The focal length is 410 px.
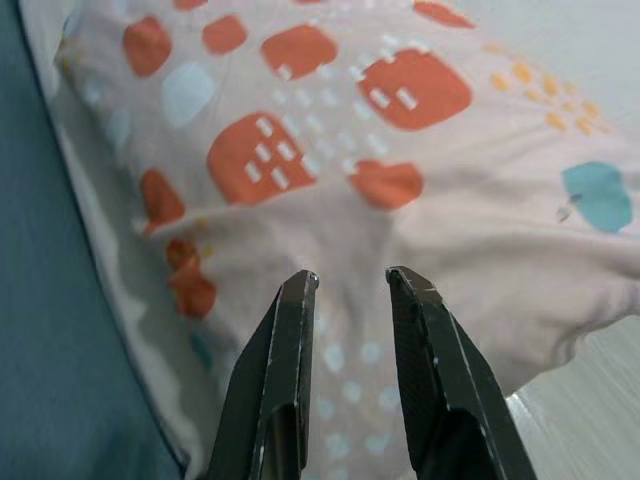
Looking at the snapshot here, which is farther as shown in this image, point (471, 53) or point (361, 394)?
point (471, 53)

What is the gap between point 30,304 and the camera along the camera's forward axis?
249mm

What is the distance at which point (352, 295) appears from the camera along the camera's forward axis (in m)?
0.23

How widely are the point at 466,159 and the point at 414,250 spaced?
0.236 feet

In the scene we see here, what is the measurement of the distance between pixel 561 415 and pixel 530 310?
119 millimetres

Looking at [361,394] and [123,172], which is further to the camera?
[123,172]

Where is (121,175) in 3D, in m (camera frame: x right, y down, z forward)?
(-0.171, -0.052, 0.342)

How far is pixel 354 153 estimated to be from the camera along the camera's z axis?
25.6 cm

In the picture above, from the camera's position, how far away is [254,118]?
0.927 feet

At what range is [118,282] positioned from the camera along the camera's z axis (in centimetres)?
36.3

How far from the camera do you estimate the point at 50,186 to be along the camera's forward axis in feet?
1.24

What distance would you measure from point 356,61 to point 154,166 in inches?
6.65

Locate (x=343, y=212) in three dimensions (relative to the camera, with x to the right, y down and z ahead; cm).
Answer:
(1.2, -1.4, 23.2)

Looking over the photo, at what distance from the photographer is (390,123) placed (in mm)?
265

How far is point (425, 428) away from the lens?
0.247 feet

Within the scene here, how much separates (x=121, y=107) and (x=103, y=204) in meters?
0.11

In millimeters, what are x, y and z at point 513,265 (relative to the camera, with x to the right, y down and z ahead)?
(109, 16, 232)

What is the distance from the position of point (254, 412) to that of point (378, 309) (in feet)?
0.53

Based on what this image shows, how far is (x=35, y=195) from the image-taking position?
33.5 cm

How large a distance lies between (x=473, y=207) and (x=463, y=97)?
0.285 feet
